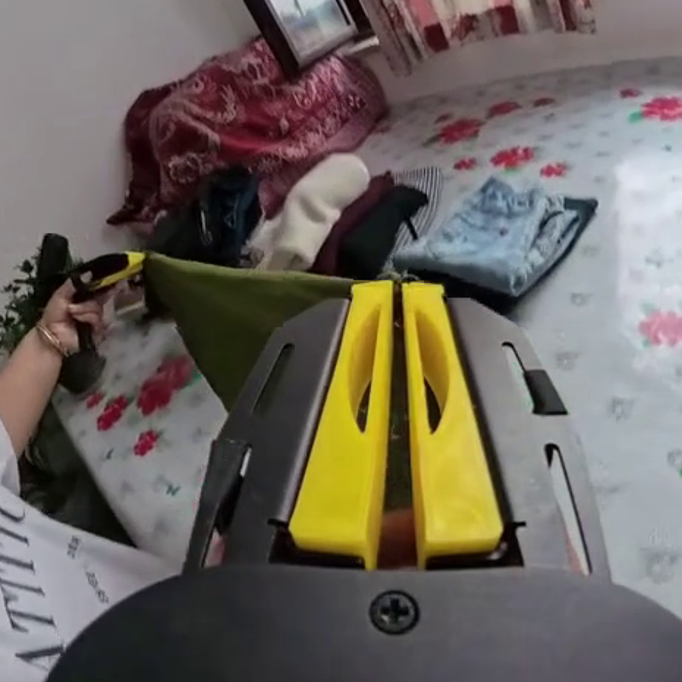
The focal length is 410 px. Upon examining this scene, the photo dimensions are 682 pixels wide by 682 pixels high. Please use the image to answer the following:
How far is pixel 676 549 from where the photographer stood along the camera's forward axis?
1.111 feet

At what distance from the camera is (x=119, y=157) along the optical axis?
4.807 feet

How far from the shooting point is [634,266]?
61.4cm

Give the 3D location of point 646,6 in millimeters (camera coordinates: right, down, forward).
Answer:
(1052, -1133, 860)

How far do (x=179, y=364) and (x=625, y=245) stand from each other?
1093mm

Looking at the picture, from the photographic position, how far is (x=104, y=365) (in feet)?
4.277

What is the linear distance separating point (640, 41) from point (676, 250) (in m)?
1.093

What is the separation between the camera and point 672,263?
57.4 cm

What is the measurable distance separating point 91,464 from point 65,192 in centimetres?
105.3

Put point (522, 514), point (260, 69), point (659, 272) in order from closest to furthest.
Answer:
point (522, 514) < point (659, 272) < point (260, 69)

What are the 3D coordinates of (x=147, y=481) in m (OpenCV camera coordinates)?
(-0.419, 0.310, 0.823)

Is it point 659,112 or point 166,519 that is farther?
point 659,112

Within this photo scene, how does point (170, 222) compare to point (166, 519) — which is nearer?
point (166, 519)

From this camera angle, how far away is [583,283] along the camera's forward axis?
0.650 metres

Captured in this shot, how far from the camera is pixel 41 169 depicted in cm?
125.2

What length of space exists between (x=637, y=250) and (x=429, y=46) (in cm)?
130.0

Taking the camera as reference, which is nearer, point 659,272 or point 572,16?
point 659,272

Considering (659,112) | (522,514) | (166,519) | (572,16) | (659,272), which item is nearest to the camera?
(522,514)

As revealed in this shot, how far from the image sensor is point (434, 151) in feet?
4.190

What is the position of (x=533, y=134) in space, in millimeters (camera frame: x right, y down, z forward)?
(596, -633, 1081)

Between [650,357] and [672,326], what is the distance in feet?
0.239

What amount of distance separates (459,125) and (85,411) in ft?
5.293

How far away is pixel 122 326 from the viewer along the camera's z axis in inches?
57.33
